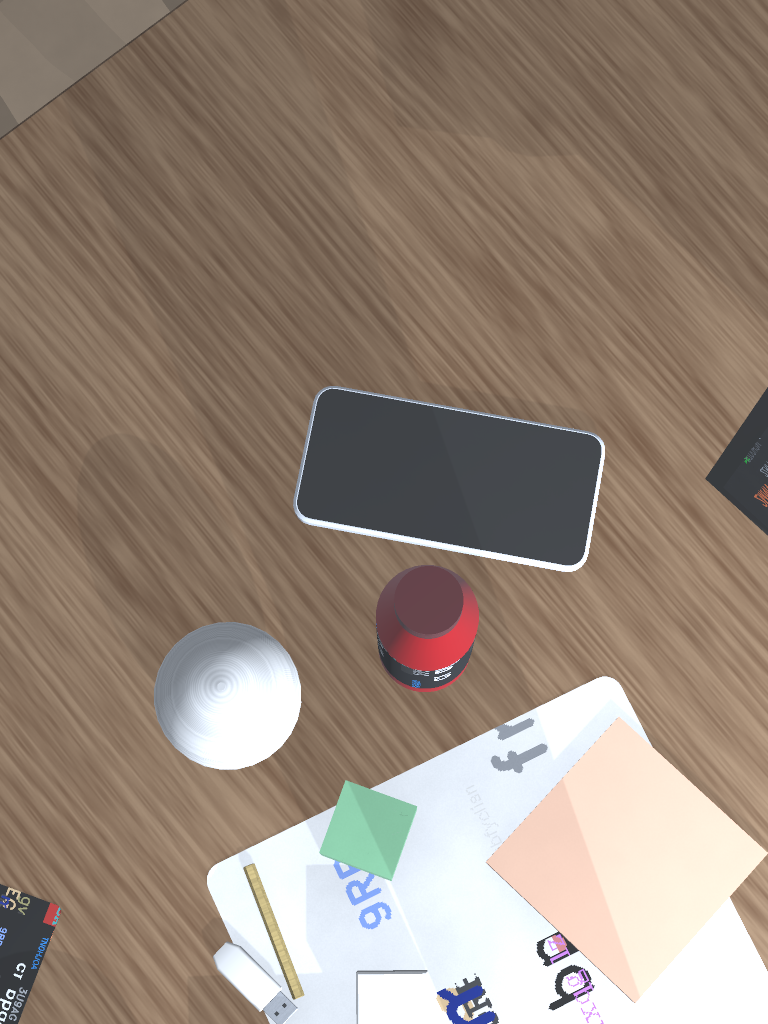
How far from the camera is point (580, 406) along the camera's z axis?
97.6cm

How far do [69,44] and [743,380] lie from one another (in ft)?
3.28

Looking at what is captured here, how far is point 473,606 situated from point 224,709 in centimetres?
12.6

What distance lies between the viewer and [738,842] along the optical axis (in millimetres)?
922

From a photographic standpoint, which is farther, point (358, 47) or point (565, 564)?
point (358, 47)

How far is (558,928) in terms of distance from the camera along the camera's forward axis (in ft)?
3.00

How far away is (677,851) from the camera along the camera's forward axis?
92.1cm

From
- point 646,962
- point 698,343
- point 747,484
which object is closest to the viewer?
point 747,484

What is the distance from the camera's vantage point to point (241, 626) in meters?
0.90

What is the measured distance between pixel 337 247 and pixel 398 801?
295mm

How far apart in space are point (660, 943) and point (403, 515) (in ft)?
0.80

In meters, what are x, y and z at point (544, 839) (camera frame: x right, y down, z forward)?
(0.078, 0.160, 0.923)

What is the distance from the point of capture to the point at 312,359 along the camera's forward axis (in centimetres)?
98.3

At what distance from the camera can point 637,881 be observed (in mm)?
918

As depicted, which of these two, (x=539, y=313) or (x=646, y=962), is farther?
(x=539, y=313)

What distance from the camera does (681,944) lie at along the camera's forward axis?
2.990ft

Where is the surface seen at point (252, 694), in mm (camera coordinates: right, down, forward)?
(-61, 85, 878)
